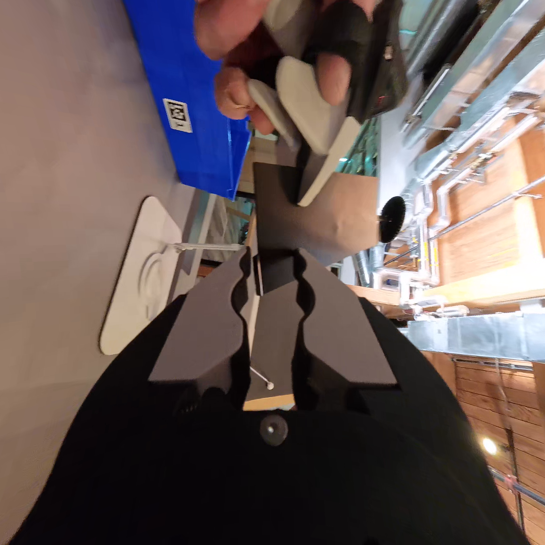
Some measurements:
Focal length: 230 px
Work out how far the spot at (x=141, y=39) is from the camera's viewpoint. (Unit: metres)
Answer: It's roughly 0.250 m from the lens.
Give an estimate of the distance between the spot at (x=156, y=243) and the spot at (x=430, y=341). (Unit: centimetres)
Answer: About 265.3 cm, straight-line.
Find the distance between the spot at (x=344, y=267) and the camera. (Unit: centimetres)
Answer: I'd say 441.3 cm.
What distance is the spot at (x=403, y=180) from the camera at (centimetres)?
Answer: 349.1 cm or so.
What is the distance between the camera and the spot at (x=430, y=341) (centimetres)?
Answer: I'd say 224.2 cm.
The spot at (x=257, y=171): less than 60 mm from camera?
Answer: nope
